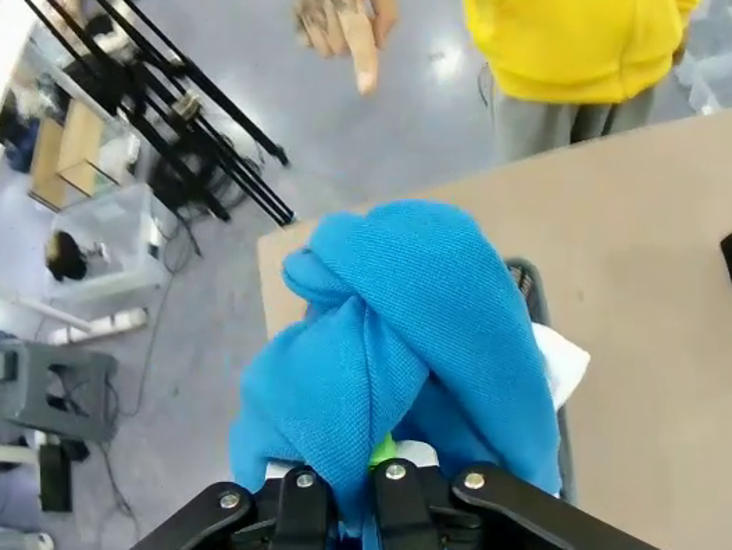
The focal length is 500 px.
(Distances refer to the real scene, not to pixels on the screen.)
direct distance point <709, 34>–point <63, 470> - 302.8cm
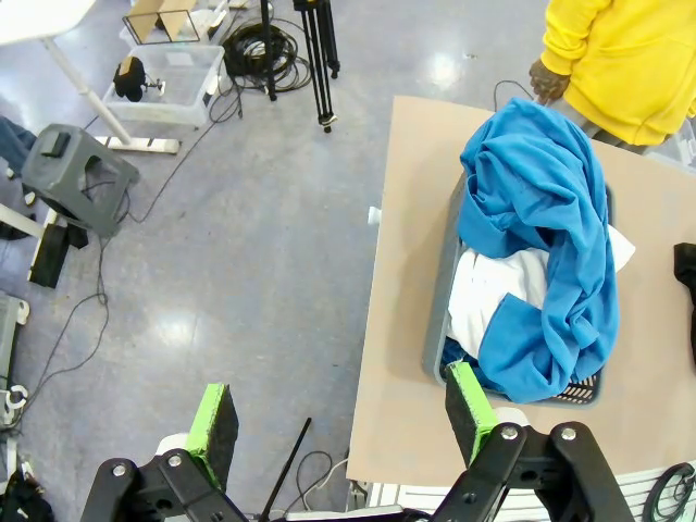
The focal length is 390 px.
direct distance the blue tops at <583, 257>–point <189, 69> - 188.9cm
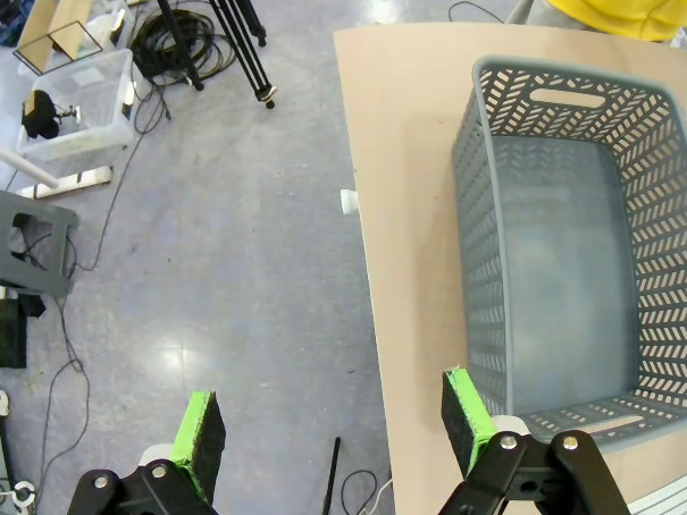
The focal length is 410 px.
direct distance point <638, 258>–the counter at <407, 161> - 27.3cm
